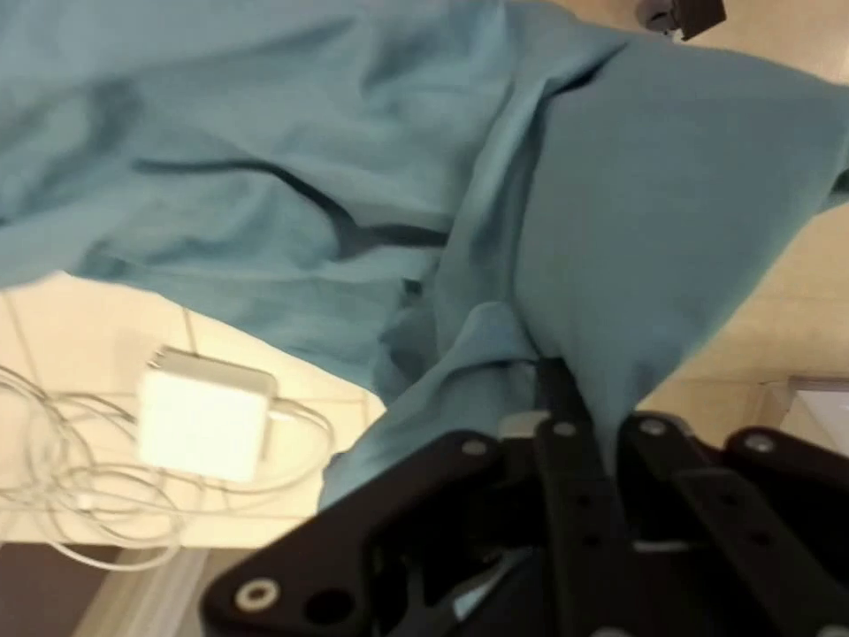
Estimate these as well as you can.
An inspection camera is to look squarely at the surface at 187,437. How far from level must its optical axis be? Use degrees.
84 degrees.
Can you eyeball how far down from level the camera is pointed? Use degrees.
60 degrees.
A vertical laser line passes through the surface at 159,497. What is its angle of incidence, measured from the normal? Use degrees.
4 degrees.
